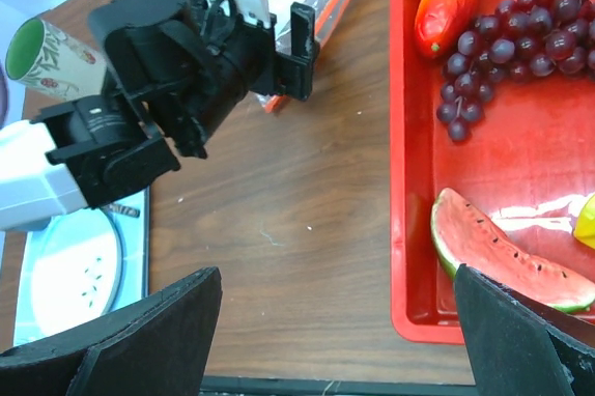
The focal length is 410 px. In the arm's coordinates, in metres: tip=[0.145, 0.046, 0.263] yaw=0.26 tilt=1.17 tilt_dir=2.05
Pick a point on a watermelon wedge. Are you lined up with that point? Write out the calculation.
Watermelon wedge: pixel (469, 238)
Where the gripper would land if it went straight down: (466, 306)
Gap right in the image ≈ 0.012 m
Gap up in the image ≈ 0.055 m
Image right, in the arm's axes = (cos(yaw), sin(yaw)) = (cos(0.26), sin(0.26)) = (0.966, 0.257)
Image up, in the arm's axes = (-sin(yaw), cos(yaw)) = (-0.257, 0.966)
Move = gap right * image right + gap up * image up = 0.012 * (0.966, 0.257) + 0.055 * (-0.257, 0.966) = (-0.003, 0.056) m
Target = tip + move = (0.145, 0.046) + (-0.003, 0.056) = (0.142, 0.102) m
Distance to move = sqrt((-0.003)^2 + 0.056^2) = 0.056 m
Lined up (within 0.02 m)? 0.056 >= 0.02, so no
